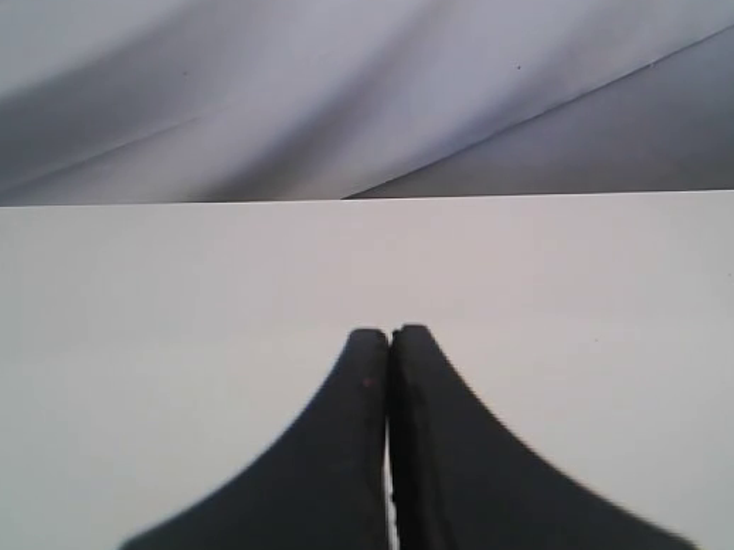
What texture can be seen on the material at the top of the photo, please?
Soft, diagonal folds.
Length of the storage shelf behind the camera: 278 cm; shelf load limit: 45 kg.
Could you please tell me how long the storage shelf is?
The storage shelf is 278 cm long, according to the note provided.
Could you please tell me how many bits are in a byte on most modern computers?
Eight bits.
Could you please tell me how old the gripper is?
Sorry, the photo can't show that.
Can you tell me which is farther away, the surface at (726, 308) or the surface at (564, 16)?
The surface at (564, 16) is farther.
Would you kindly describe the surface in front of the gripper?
It is a plain, pale, flat surface with a straight far edge.
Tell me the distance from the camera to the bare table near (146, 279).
Roughly 0.579 metres.
